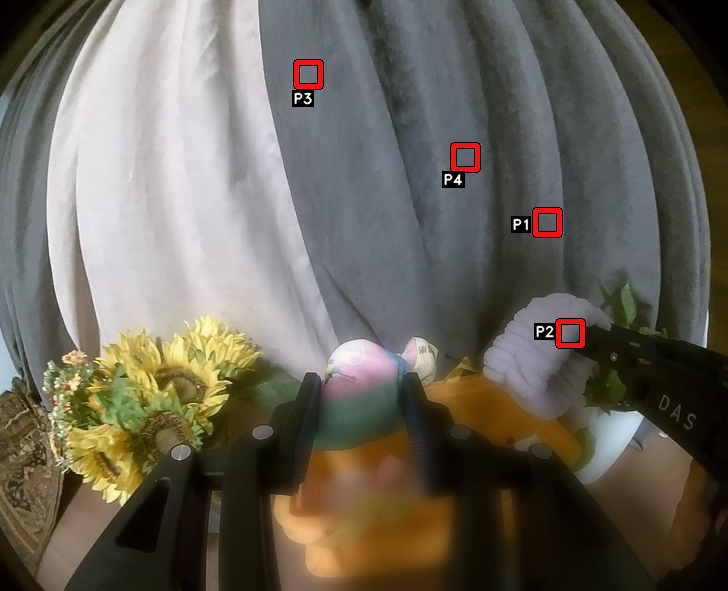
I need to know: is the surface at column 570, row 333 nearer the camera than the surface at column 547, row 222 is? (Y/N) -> Y.
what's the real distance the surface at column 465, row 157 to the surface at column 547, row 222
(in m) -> Approximately 0.122 m.
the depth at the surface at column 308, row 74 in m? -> Approximately 0.241 m.
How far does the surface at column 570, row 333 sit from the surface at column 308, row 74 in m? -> Approximately 0.360 m.
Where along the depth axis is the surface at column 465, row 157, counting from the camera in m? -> Approximately 0.284 m.
